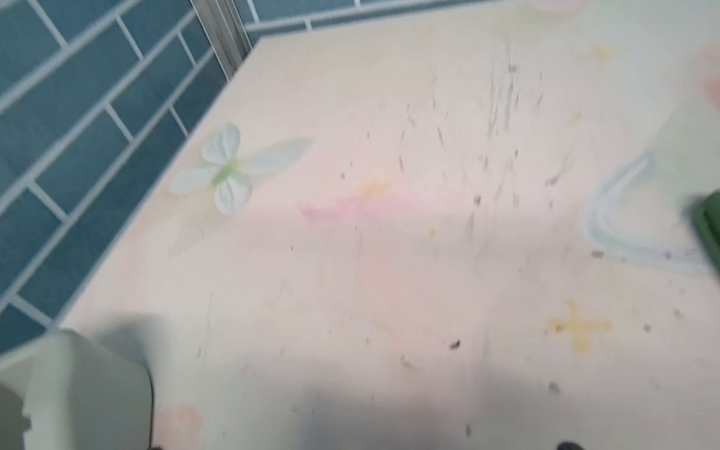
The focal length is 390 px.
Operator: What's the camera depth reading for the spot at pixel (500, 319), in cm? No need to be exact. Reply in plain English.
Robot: Around 18 cm.
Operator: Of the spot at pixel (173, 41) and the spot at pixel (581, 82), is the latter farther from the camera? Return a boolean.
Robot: False
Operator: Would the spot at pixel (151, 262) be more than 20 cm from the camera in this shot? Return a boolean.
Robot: True
